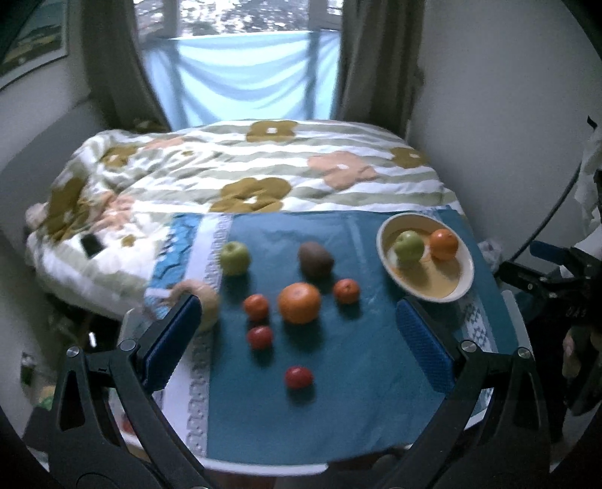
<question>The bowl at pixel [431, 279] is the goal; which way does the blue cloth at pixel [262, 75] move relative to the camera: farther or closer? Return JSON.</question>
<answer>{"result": "closer"}</answer>
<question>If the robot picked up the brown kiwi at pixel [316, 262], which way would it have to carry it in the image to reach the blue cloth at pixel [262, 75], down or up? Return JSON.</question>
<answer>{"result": "up"}</answer>
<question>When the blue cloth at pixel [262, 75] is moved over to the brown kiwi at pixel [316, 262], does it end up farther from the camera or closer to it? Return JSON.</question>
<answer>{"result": "closer"}</answer>
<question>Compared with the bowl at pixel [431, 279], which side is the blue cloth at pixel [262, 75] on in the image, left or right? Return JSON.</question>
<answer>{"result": "left"}</answer>
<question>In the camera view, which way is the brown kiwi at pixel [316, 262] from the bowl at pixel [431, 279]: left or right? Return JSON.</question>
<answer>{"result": "left"}</answer>
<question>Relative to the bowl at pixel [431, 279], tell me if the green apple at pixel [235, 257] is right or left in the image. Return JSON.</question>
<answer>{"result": "left"}</answer>
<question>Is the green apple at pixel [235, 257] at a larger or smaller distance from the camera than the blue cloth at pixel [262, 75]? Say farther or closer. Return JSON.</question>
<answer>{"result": "closer"}</answer>
